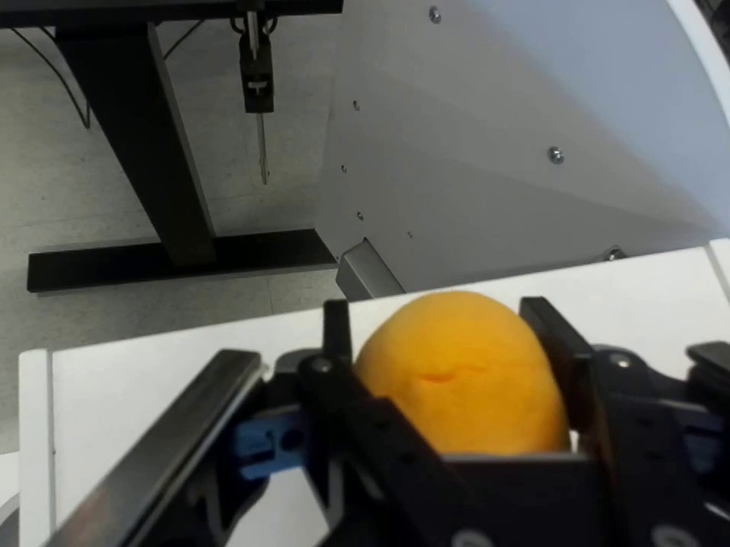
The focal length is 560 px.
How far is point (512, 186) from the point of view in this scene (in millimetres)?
318

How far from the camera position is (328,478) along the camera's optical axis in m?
0.11

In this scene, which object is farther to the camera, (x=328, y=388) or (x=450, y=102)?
(x=450, y=102)

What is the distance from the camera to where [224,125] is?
1232mm

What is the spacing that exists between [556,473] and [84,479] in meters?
0.14

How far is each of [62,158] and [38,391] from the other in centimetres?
116.4

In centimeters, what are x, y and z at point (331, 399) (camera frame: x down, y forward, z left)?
(2.5, 11.2, 0.7)

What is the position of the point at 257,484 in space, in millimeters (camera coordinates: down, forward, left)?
(45, 118, 23)

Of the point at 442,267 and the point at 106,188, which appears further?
the point at 106,188

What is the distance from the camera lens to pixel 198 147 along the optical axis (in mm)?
1206

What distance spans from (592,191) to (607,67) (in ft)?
0.20

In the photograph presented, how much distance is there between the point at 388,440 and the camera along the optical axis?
9.4cm

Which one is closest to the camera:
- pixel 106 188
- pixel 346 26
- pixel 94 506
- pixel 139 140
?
pixel 94 506

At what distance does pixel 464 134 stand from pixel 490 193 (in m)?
0.04

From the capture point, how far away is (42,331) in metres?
1.03

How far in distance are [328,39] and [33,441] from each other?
131.7cm

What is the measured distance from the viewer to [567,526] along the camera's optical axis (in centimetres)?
8.5

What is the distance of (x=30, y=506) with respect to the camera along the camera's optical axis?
0.16m

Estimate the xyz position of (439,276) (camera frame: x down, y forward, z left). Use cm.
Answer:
(0.3, 45.5, -6.0)

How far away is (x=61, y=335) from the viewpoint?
1036 millimetres

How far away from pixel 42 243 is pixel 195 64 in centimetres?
53.0

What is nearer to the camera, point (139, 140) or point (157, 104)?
point (157, 104)

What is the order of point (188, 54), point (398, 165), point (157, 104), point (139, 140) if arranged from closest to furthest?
point (398, 165), point (157, 104), point (139, 140), point (188, 54)
